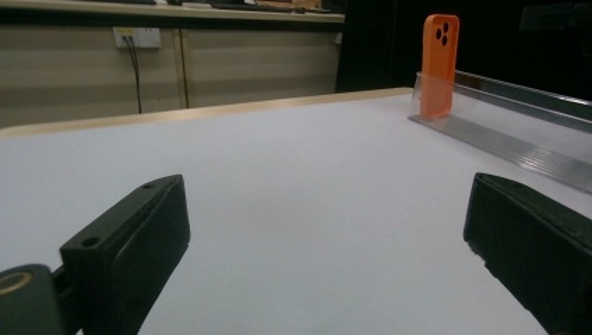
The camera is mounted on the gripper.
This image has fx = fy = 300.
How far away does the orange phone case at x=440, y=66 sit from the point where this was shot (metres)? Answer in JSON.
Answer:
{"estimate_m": 0.466}
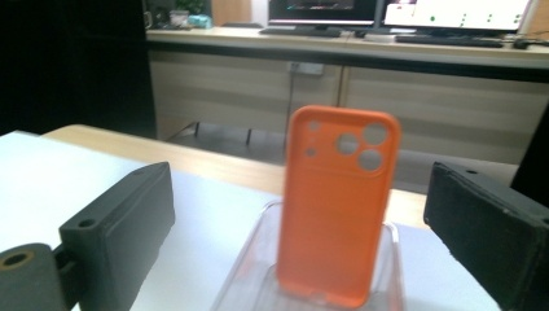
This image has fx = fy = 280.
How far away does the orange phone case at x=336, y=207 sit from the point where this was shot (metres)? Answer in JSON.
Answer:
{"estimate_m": 0.213}
